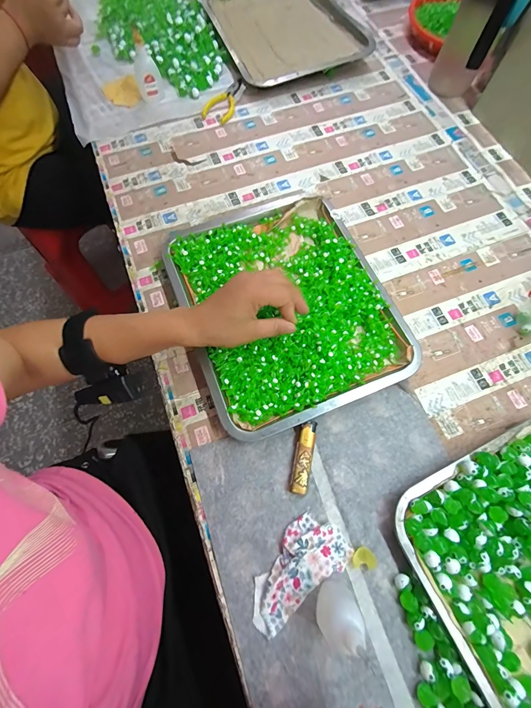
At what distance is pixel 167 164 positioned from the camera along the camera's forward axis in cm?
51.9

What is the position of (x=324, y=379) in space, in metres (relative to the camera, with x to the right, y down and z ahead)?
(0.070, 0.031, 0.363)

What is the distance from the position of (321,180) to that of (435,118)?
26.2cm

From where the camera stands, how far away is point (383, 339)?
395mm

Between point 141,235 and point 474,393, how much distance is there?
51.1 centimetres

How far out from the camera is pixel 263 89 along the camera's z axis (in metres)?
0.574

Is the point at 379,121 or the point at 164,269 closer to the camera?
the point at 164,269

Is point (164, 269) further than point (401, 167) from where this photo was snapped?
No

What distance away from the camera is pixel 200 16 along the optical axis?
2.118 feet

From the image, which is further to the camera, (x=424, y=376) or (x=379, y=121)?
(x=379, y=121)

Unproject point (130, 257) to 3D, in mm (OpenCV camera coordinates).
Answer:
(-198, -141, 450)

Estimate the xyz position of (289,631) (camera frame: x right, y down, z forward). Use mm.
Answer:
(24, 271, 300)

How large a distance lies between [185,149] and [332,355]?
0.447m

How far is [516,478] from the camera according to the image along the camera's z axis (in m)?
0.328

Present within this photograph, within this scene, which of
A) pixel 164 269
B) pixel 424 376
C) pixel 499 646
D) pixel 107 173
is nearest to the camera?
pixel 499 646

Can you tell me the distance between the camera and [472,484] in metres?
0.326

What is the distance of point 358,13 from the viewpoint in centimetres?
68.5

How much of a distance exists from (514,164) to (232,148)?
0.479m

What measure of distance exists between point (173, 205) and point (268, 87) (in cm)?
31.6

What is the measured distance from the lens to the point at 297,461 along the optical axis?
34.5 centimetres

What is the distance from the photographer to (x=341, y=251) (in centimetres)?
42.4

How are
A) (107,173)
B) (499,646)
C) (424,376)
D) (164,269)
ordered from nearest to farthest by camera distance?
(499,646)
(424,376)
(164,269)
(107,173)

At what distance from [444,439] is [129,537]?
39.3 centimetres
